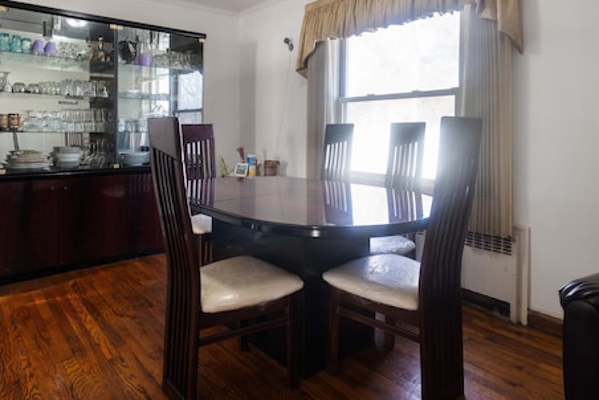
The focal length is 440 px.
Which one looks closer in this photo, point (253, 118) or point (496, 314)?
point (496, 314)

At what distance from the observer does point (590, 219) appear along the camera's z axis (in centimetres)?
235

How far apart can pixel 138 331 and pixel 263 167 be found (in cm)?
252

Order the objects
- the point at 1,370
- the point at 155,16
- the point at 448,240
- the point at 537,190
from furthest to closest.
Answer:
the point at 155,16
the point at 537,190
the point at 1,370
the point at 448,240

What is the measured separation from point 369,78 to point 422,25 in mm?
646

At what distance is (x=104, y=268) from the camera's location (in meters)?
3.68

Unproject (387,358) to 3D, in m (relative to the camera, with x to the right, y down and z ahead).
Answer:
(0.44, 0.79, 2.21)

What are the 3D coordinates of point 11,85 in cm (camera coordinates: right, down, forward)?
(-225, -90, 344)

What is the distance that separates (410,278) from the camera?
1832 mm

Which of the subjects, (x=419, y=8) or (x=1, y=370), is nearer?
(x=1, y=370)

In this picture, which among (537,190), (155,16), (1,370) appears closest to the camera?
(1,370)

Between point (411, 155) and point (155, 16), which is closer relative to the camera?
point (411, 155)

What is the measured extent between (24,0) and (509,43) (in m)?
3.75

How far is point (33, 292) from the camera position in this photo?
3.14m

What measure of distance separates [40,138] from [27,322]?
171 cm

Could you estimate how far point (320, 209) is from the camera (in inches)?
76.3

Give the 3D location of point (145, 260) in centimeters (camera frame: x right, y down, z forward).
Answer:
(-136, 53, 390)

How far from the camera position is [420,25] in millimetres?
3234

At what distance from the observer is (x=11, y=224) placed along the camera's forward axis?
10.8 feet

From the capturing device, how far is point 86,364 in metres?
2.13

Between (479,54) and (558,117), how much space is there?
23.3 inches

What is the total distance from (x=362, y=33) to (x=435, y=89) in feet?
2.53

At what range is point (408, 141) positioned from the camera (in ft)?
9.53
